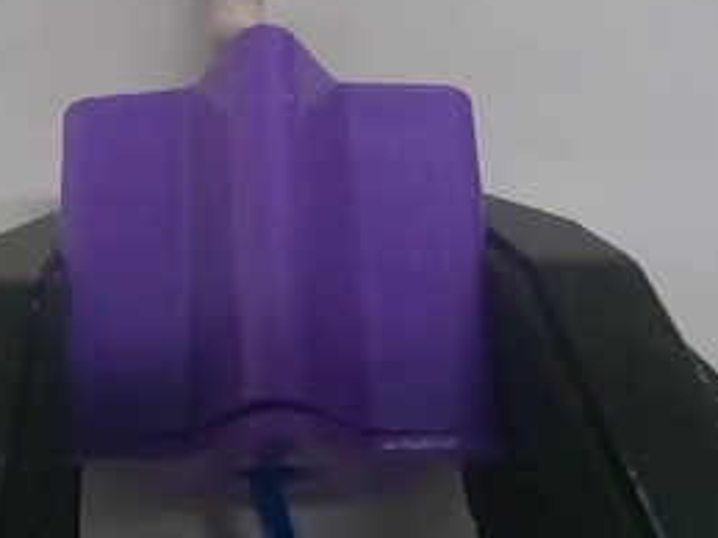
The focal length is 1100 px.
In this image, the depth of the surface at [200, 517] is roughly 3.8 inches.
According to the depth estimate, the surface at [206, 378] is 3.0 inches from the camera.
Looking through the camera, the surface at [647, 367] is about 2.8 inches away.
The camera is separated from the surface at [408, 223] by 3.2 inches.
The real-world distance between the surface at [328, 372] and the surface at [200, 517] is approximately 1.0 inches.
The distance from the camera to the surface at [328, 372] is 3.0 inches.
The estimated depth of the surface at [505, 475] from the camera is 3.2 inches.
